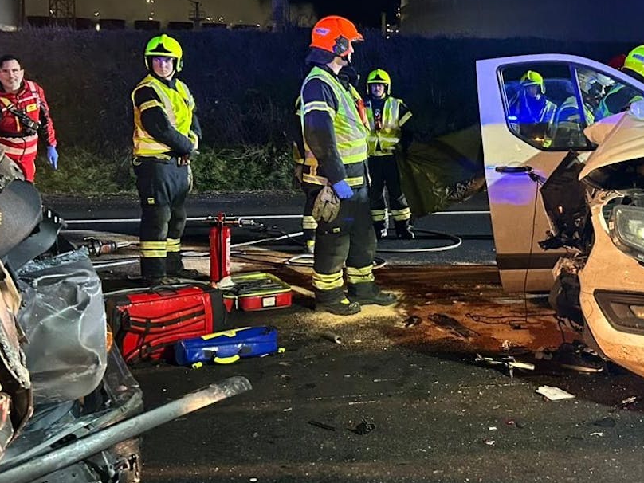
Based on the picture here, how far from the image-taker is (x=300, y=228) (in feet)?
34.1

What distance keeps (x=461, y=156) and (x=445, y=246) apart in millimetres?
1085

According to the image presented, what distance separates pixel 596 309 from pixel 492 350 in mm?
1392

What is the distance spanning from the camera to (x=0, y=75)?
711 cm

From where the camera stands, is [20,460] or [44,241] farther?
[44,241]

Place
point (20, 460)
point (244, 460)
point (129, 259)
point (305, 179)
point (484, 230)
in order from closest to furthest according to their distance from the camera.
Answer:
point (20, 460) → point (244, 460) → point (305, 179) → point (129, 259) → point (484, 230)

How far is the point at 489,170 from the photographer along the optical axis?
5.36 metres

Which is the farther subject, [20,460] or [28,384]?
[20,460]

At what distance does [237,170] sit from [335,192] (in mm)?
9839

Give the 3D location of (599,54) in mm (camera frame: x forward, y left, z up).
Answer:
(18146, -6288, 4259)

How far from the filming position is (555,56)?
5662 millimetres

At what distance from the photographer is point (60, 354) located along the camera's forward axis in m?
2.33

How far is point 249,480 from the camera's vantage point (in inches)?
139

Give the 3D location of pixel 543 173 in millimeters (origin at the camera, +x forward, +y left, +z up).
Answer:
(5306, -1449, 449)

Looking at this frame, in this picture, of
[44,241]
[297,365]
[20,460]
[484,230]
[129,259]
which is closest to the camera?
[20,460]

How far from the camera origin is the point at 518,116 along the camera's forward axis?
5.49 metres

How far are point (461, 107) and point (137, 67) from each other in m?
6.15

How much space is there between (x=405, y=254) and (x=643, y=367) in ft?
16.2

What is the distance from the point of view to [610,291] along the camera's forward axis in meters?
3.75

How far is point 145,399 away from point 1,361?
2.74m

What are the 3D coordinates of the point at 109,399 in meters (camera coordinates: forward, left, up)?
(2.73, 0.65, -0.50)

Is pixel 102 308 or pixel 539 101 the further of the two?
pixel 539 101

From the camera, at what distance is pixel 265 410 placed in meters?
4.32
